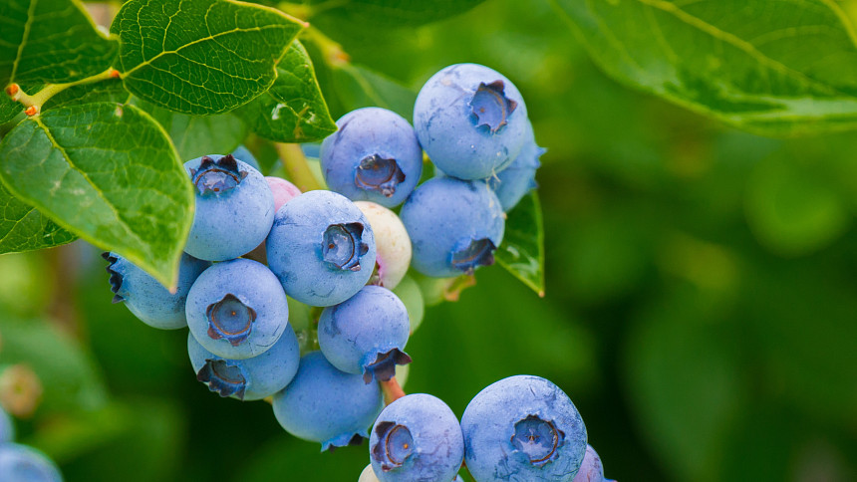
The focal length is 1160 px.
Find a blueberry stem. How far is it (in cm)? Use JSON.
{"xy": [53, 91], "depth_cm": 14.3}
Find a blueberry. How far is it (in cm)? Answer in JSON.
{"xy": [470, 120], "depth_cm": 15.9}
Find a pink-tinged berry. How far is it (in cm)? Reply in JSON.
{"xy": [388, 244], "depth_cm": 15.7}
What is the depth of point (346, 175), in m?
0.162
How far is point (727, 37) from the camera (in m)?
0.188
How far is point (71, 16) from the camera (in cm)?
13.0
